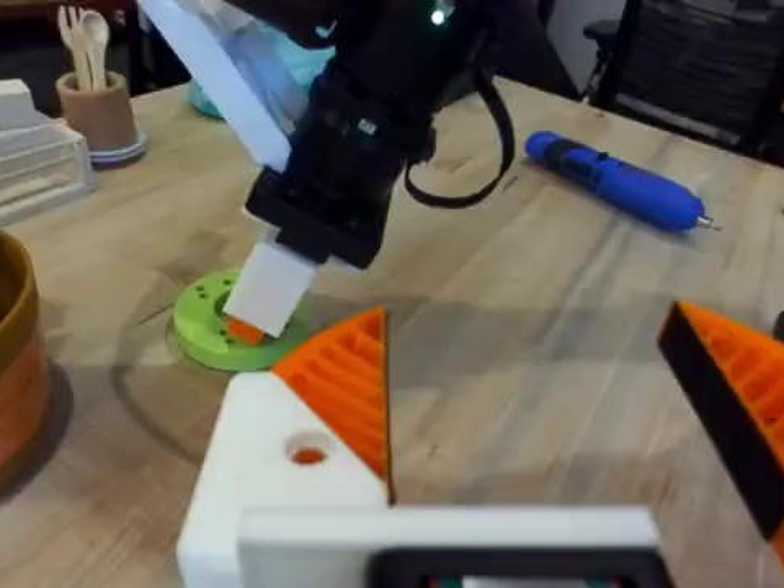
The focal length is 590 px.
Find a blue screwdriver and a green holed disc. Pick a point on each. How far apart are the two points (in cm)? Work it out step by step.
Blue screwdriver: at (624, 185), depth: about 61.0 cm
Green holed disc: at (208, 343), depth: about 37.2 cm
Offset across the image: about 38.5 cm
Depth offset = 61.0 - 37.2 = 23.8 cm
Straight-line distance = sqrt(offset across the image^2 + depth offset^2) = sqrt(38.5^2 + 23.8^2) = 45.3 cm
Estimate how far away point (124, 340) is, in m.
0.39
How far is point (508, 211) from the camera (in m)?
0.60
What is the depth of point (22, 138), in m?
0.47
